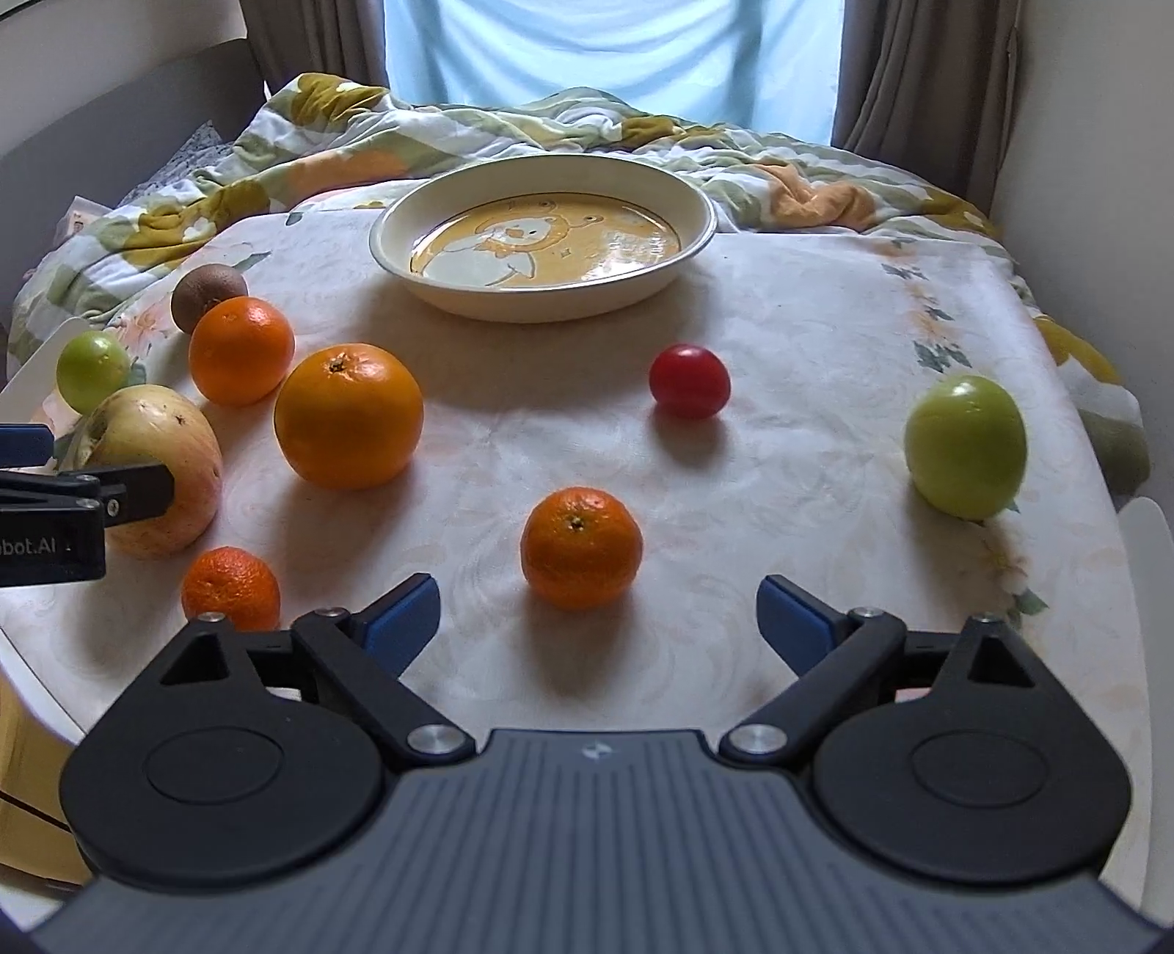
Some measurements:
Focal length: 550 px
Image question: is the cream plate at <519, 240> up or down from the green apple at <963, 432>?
up
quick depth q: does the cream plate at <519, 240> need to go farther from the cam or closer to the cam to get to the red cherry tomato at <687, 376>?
closer
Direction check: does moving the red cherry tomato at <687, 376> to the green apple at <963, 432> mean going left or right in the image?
right
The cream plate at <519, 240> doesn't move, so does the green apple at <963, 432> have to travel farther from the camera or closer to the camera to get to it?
farther
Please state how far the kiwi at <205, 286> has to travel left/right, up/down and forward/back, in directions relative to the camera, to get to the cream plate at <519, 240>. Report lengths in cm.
right 18.2, up 3.3, forward 6.5
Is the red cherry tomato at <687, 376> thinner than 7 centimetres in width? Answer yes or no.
yes
